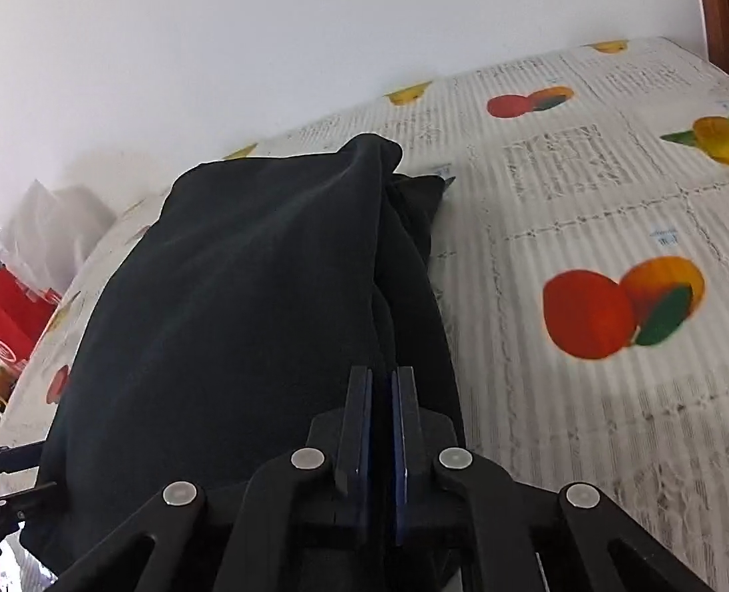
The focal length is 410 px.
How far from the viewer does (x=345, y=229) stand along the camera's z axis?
0.166 metres

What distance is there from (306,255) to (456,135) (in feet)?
0.737

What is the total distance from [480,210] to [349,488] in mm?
216

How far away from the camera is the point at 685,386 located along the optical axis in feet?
0.412

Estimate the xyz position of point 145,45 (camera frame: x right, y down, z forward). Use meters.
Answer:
(-0.310, -0.341, 0.428)

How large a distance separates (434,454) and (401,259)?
11.3cm

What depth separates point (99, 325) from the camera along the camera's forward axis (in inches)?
9.85

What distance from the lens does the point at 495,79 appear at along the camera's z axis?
1.238ft

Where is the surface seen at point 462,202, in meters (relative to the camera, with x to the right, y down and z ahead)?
(0.065, -0.062, 0.263)

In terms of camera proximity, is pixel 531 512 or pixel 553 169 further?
pixel 553 169

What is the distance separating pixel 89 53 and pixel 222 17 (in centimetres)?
24.3

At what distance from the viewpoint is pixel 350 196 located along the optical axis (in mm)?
178

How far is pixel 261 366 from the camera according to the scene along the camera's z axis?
148 mm

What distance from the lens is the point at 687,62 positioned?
0.854ft

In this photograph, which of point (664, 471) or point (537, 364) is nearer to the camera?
point (664, 471)

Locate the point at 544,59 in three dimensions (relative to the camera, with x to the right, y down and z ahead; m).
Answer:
(0.201, -0.263, 0.369)

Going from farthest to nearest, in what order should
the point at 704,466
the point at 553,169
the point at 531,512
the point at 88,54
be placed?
the point at 88,54
the point at 553,169
the point at 704,466
the point at 531,512

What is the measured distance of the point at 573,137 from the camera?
0.849 ft

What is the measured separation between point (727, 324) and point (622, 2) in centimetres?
43.4

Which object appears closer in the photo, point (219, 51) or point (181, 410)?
point (181, 410)

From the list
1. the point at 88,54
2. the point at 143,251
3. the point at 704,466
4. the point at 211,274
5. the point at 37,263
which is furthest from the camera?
the point at 37,263

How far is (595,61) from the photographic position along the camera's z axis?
324mm

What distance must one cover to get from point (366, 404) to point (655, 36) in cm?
55.6
